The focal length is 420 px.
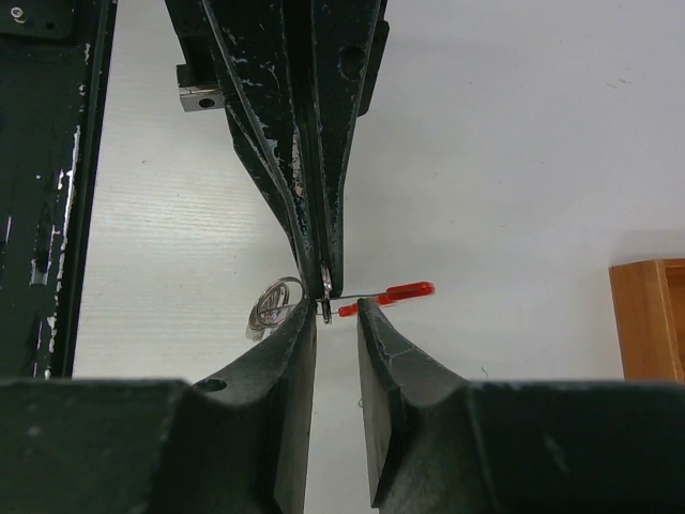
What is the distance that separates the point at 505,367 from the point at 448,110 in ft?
0.724

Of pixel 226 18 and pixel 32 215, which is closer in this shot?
pixel 226 18

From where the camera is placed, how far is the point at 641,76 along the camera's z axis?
397 millimetres

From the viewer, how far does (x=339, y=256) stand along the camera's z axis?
14.6 cm

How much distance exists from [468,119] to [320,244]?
0.274 m

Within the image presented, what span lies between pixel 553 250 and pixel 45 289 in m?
0.397

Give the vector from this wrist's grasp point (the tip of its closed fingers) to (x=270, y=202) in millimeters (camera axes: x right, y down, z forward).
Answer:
(-28, -40, 22)

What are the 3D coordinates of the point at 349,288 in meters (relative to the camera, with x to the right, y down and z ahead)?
(0.006, 0.023, 0.325)

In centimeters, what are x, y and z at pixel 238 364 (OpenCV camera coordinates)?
(-2.2, 2.2, 8.7)

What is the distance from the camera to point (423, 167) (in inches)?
13.76

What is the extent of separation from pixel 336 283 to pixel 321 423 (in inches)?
7.65

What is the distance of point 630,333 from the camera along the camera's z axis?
33.7cm

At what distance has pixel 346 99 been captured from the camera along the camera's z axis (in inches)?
4.83

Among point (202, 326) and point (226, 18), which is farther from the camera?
point (202, 326)

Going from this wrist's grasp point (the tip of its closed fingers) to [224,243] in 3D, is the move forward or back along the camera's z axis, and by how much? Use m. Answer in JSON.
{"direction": "forward", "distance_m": 0.168}

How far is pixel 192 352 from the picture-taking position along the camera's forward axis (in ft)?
0.990

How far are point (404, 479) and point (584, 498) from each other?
0.036m

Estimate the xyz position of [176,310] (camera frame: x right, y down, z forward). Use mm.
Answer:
(-122, 38, 305)

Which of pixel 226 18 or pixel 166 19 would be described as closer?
pixel 226 18

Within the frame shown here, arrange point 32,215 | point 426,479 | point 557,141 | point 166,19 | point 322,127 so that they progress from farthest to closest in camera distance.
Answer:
1. point 557,141
2. point 166,19
3. point 32,215
4. point 322,127
5. point 426,479

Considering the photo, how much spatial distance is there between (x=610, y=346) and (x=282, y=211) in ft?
1.057

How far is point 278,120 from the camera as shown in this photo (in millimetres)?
122

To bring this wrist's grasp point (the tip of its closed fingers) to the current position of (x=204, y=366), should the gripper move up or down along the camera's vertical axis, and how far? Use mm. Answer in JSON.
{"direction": "down", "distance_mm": 62}

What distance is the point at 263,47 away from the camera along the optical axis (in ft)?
0.363

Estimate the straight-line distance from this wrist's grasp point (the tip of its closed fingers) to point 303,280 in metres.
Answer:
0.015

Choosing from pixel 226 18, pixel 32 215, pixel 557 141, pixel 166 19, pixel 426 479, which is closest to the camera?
pixel 426 479

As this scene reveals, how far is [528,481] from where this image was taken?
2.9cm
